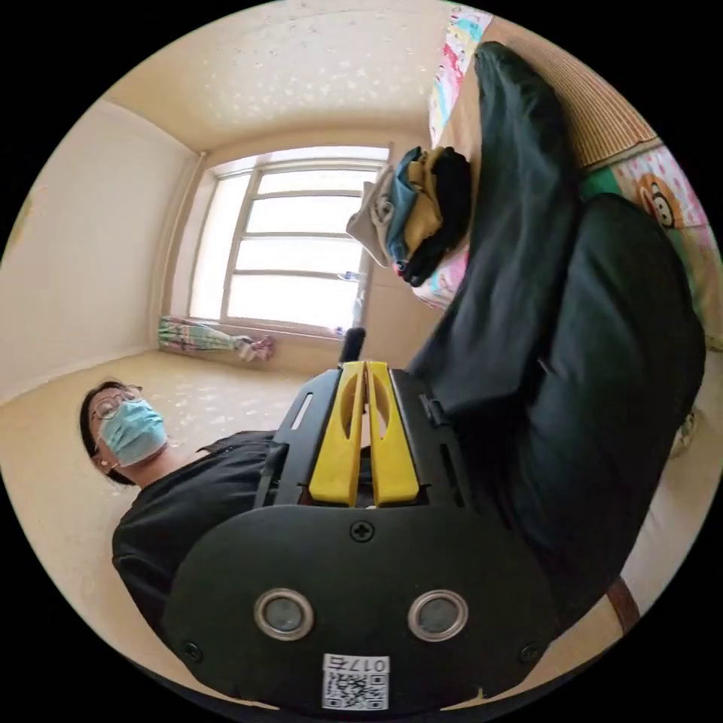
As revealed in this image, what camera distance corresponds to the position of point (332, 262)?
1.636m

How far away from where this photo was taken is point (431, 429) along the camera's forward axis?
7.7 cm

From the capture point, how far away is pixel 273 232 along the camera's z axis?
162.1cm

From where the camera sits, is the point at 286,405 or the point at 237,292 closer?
the point at 286,405

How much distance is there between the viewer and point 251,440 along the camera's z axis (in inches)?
12.78

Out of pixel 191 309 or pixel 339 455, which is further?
pixel 191 309

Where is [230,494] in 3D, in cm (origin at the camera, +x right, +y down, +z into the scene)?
(-15.2, 14.7, 19.4)

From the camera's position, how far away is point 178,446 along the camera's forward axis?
58.8cm

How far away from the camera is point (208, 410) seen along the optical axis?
35.39 inches

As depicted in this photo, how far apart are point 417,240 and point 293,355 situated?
137.2 cm

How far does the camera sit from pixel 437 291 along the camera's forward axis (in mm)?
728

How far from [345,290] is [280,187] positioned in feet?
4.335

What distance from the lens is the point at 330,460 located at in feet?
0.223

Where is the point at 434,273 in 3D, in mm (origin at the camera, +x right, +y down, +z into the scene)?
(280, -361, 723)

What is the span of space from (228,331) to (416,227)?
1.793 m

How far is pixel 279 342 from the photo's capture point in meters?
1.641

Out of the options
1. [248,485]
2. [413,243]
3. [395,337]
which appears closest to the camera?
[248,485]

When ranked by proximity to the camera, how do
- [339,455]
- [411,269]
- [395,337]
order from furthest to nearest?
[395,337] > [411,269] > [339,455]

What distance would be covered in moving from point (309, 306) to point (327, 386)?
5.793 feet

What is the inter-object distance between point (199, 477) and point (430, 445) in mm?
309

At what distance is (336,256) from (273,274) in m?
0.604

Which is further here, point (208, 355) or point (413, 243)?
point (208, 355)

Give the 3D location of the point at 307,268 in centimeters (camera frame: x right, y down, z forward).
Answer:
(-45.6, -86.8, 167.0)
